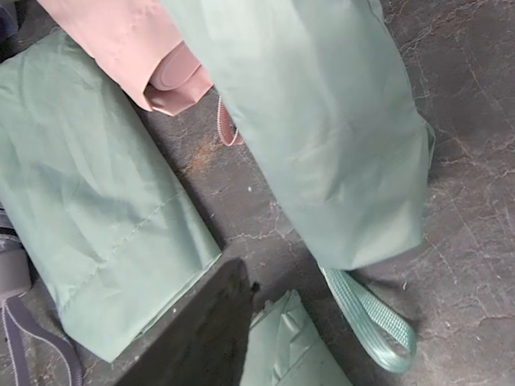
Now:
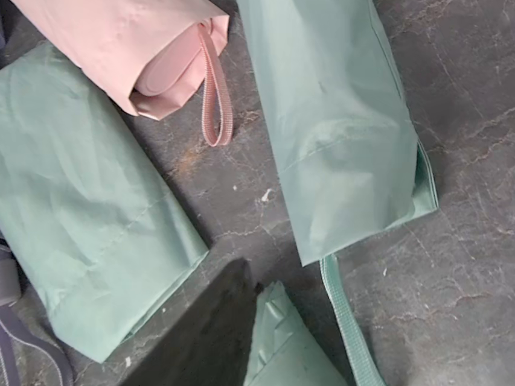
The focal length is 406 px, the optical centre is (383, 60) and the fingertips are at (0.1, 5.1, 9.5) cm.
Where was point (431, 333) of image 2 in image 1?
[452, 353]
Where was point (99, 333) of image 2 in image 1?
[109, 331]
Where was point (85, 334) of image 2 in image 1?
[95, 332]
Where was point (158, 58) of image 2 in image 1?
[174, 52]
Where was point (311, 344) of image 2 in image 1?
[327, 358]
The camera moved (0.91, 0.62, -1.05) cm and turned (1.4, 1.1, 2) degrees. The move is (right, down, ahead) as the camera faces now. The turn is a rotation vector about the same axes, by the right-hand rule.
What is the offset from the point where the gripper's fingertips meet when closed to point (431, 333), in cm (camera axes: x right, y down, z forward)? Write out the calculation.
Match in image 1: (452, 353)
Lens distortion: small
Without the rotation = (452, 353) rotated by (-1.4, -1.1, -2) degrees = (456, 365)
Disparity in y = 365 − 333 = 32 px
Pixels from centre = 365 − 60 = 305 px
Depth = (focal length × move down − pixels from centre × move ahead) / disparity = (406 × 0.62 − 305 × (-1.05)) / 32 = (251.72 − (-320.25)) / 32 = 571.97 / 32 = 17.9 cm
Right of the camera ≈ 2.1 cm
Down from the camera ≈ 11.2 cm
Offset = (right, down, depth) − fingertips = (2.1, 11.2, 17.9) − (0.1, 5.1, 9.5) = (2.0, 6.1, 8.4) cm
Would closing now pinch that exact spot? no
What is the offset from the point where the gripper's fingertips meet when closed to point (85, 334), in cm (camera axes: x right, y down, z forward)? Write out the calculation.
Match in image 1: (95, 332)
Lens distortion: small
Without the rotation = (95, 332) rotated by (-1.4, -1.1, -2) degrees = (88, 361)
Disparity in y = 361 − 334 = 27 px
Pixels from centre = 361 − 60 = 301 px
Depth = (focal length × move down − pixels from centre × move ahead) / disparity = (406 × 0.62 − 301 × (-1.05)) / 27 = (251.72 − (-316.05)) / 27 = 567.77 / 27 = 21.0 cm
Right of the camera ≈ -15.4 cm
Down from the camera ≈ 13.3 cm
Offset = (right, down, depth) − fingertips = (-15.4, 13.3, 21.0) − (0.1, 5.1, 9.5) = (-15.5, 8.2, 11.5) cm
Would closing now pinch that exact spot? no
